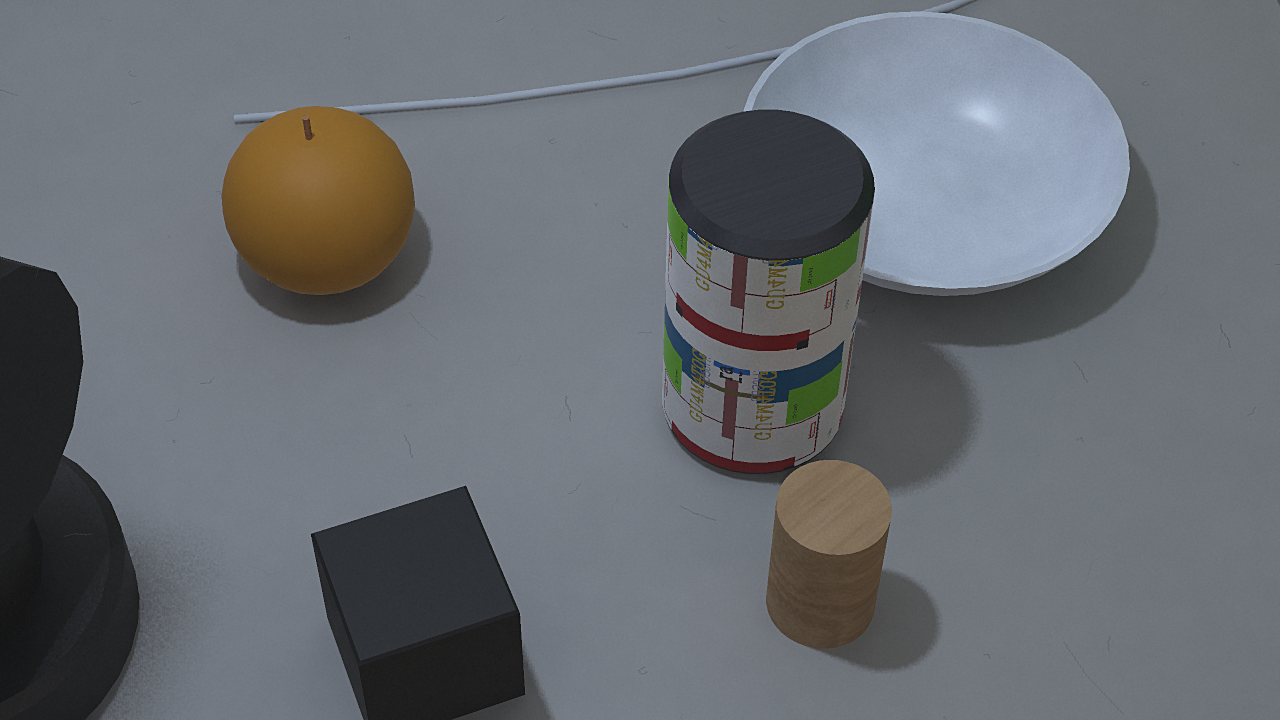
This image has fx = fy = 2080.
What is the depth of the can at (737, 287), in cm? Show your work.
Real span ≈ 6.4 cm
Edges: (666, 278), (858, 304)
Apparent span = √((858 − 666)² + (304 − 278)²) = 194 px
Distance = focal length × real span ÷ apparent span = 2080 × 6.4 ÷ 194 = 68.6 cm
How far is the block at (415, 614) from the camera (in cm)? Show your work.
Real span ≈ 5.7 cm
Edges: (336, 641), (507, 584)
Apparent span = √((507 − 336)² + (641 − 584)²) = 180 px
Distance = focal length × real span ÷ apparent span = 2080 × 5.7 ÷ 180 = 65.9 cm
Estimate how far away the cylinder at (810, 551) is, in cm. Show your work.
Real span ≈ 3.6 cm
Edges: (771, 547), (882, 560)
Apparent span = √((882 − 771)² + (560 − 547)²) = 112 px
Distance = focal length × real span ÷ apparent span = 2080 × 3.6 ÷ 112 = 66.9 cm
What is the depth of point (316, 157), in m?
0.747
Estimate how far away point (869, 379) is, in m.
0.768
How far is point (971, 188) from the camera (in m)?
0.824
